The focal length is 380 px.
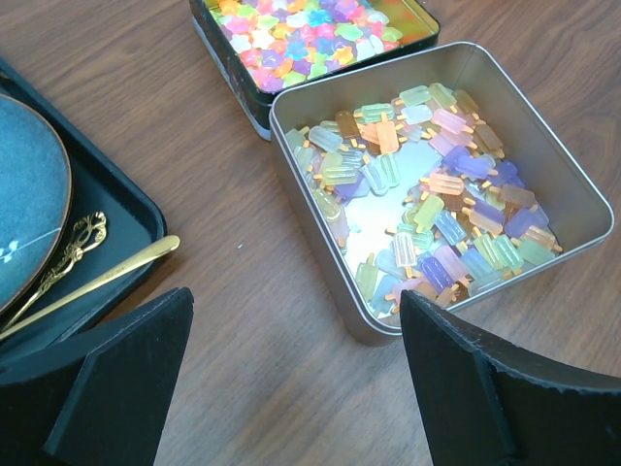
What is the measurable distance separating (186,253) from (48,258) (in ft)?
0.279

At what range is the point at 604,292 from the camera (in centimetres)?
28.5

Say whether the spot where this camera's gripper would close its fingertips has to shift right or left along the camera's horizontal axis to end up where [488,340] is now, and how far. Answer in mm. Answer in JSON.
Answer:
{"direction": "right", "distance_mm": 51}

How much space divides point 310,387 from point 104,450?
17.3 cm

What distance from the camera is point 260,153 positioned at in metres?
0.313

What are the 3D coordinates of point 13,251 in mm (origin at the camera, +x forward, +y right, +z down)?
(252, -205, 11)

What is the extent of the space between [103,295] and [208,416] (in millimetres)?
105

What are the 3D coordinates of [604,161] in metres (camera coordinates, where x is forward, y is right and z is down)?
(0.335, 0.258, -0.067)

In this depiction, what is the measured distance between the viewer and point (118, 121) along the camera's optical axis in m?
0.317

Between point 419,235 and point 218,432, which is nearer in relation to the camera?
point 218,432

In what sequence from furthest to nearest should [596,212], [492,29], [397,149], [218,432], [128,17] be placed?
[492,29], [128,17], [397,149], [596,212], [218,432]

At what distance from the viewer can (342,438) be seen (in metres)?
0.235

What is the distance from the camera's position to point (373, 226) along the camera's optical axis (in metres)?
0.291

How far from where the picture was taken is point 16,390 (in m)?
0.061

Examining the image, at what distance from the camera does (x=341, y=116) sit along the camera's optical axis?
31.4 centimetres

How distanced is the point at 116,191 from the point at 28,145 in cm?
7.4

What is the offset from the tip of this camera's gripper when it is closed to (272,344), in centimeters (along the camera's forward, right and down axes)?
(10.6, -2.2, 4.8)

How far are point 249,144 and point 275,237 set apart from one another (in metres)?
0.088

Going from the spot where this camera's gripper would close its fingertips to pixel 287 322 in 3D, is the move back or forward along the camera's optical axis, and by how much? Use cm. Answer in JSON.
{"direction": "forward", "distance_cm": 11.3}

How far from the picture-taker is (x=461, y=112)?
326mm

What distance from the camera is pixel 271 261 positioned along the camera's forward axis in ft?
0.910

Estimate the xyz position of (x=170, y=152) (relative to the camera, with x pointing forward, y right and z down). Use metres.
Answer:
(0.309, -0.120, -0.068)

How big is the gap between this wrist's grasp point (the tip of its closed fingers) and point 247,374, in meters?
0.123

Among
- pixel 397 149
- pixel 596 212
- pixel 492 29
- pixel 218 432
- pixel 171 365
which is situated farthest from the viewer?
pixel 492 29

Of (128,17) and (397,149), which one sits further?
(128,17)

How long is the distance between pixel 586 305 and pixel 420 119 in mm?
193

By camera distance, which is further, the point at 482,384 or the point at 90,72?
the point at 90,72
